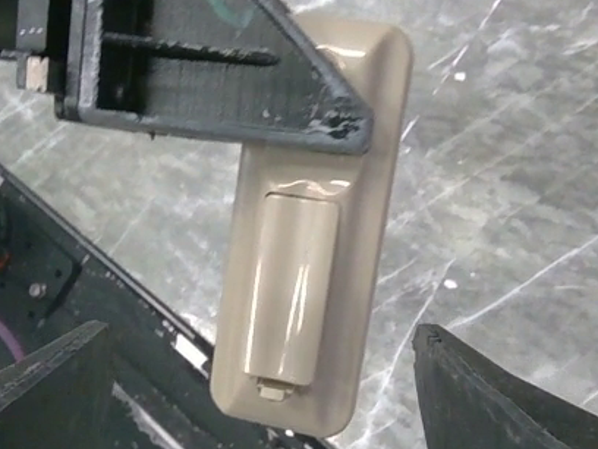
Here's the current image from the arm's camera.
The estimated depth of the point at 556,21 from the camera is 0.429 m.
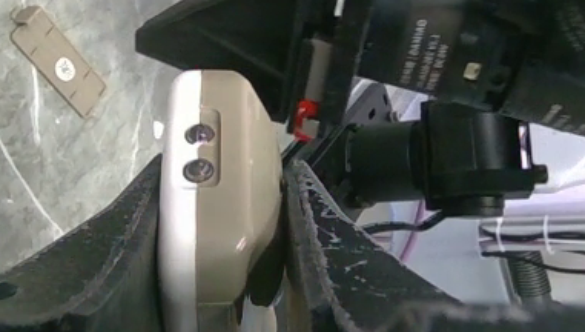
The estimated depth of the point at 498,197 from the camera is 0.461 m.
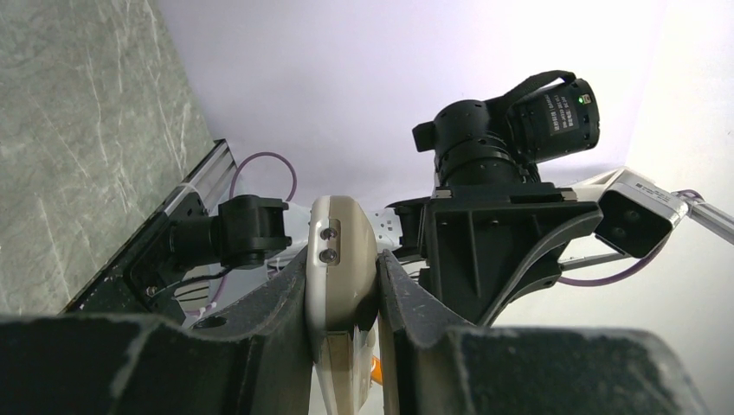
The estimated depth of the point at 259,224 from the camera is 0.447 m.
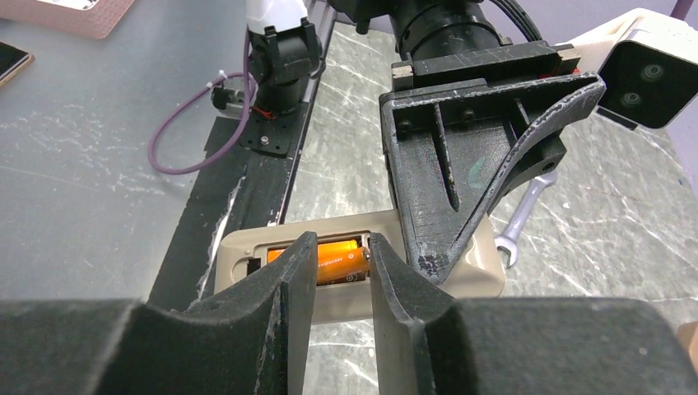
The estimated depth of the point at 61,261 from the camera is 0.401 m.
